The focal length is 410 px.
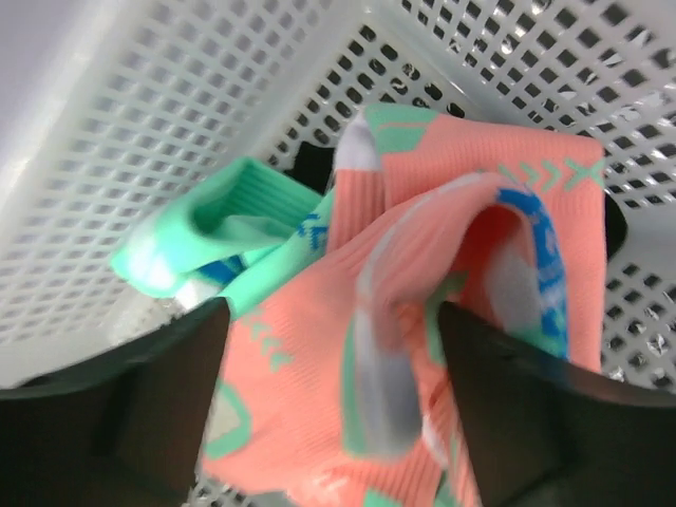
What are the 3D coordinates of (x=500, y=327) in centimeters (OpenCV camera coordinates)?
(4.5, 2.0, 11.4)

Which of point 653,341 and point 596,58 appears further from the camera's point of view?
point 653,341

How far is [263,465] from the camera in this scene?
21.2cm

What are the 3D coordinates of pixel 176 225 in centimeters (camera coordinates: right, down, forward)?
(-7.0, -1.4, 17.6)

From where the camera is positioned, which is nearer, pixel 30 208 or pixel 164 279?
pixel 30 208

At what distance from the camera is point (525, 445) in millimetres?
83

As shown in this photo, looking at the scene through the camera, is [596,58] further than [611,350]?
No

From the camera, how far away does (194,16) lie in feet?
0.54

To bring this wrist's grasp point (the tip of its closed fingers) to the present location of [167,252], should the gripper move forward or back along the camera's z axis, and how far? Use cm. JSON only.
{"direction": "forward", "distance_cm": 4.0}

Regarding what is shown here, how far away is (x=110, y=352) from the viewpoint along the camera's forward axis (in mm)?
91

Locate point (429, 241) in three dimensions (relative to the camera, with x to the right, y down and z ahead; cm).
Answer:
(2.4, -0.4, 11.0)

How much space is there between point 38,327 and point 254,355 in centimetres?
14.4

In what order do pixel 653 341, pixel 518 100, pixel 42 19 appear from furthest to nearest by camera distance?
pixel 653 341, pixel 518 100, pixel 42 19

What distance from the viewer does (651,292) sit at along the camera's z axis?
8.70 inches

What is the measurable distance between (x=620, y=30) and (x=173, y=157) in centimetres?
19.7

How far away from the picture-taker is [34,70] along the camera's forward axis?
149 millimetres

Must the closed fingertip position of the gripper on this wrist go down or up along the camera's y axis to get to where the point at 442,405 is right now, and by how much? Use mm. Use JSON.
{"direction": "down", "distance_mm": 36}

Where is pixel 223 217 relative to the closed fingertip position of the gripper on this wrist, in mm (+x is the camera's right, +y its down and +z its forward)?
(-55, -39, 52)

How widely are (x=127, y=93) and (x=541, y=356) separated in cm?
17.8

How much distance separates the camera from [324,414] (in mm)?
185

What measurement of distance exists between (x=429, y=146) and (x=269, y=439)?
0.16 meters

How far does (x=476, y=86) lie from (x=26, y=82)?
196 mm

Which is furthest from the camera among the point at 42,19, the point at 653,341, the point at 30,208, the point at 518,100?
the point at 653,341

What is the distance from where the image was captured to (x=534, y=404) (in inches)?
3.14

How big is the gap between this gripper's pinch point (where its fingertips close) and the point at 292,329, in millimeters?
33

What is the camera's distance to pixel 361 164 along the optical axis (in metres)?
0.16
